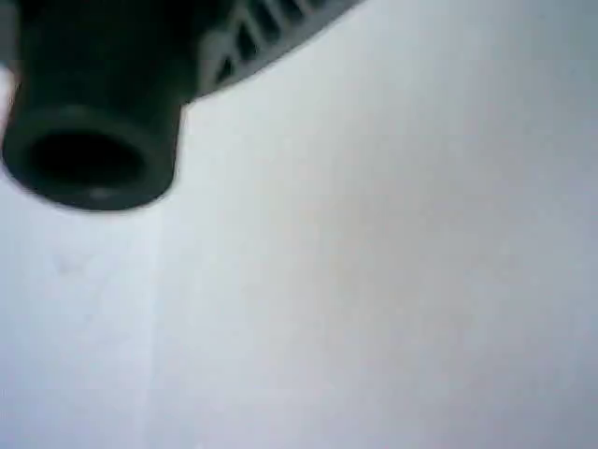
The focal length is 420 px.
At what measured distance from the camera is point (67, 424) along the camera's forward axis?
243mm

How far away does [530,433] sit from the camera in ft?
0.880

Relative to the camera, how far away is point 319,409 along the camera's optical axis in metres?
0.262

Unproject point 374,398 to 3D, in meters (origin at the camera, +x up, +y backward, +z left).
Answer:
(-0.110, -0.267, -0.041)

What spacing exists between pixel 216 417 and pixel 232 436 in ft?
0.047

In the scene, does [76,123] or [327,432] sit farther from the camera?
[327,432]

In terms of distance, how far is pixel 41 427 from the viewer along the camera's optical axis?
9.49 inches

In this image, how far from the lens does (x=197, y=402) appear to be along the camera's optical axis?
25.6cm

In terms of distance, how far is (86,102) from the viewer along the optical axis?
0.059 meters

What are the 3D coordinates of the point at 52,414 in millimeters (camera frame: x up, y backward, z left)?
(-110, -244, 149)

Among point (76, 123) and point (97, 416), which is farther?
point (97, 416)

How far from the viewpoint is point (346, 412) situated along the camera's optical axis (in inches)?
10.34

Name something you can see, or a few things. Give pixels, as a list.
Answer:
- black sleeve (94,140)

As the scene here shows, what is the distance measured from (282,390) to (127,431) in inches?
3.64

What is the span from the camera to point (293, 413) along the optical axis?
259 mm
